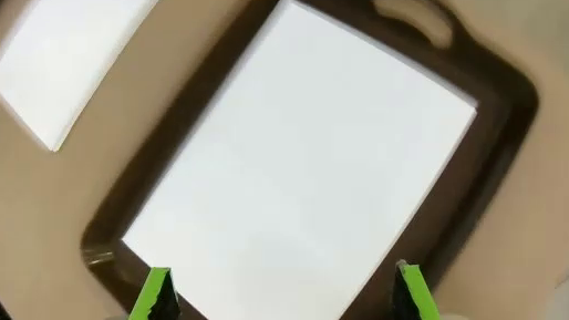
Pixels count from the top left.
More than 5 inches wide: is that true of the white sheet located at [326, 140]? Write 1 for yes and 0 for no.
1
